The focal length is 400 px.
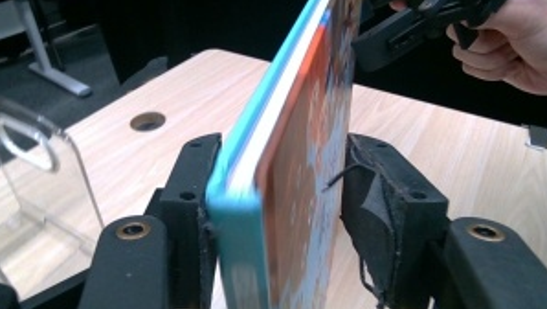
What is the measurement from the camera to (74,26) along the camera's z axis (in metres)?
2.44

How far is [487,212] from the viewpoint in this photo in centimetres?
42.7

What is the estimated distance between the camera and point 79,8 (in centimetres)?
242.1

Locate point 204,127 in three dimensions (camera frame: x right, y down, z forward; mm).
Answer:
(-94, -36, 536)

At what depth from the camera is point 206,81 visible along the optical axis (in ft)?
2.09

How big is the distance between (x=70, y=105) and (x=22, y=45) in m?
0.78

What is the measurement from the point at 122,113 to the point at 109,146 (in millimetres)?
79

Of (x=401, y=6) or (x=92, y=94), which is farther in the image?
(x=92, y=94)

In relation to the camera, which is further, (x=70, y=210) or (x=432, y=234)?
(x=70, y=210)

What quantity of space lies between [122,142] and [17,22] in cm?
189.5

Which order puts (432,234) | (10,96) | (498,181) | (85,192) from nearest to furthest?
(432,234)
(85,192)
(498,181)
(10,96)

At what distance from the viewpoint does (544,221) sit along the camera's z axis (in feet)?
1.37

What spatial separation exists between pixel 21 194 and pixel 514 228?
1.624 ft

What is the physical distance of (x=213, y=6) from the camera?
1.51 metres

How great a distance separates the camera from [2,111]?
0.999 feet

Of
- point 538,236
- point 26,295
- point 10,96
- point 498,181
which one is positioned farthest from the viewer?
point 10,96

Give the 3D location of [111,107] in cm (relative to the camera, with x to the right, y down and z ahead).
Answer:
(-24.2, -7.0, 57.6)

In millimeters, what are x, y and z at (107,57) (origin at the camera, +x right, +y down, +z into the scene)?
(-951, -551, 2200)

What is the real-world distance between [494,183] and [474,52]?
0.720ft

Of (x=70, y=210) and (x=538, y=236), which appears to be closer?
(x=70, y=210)

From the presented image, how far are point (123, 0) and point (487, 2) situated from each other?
1634 millimetres

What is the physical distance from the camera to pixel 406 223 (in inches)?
2.92

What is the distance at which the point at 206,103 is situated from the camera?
586 mm
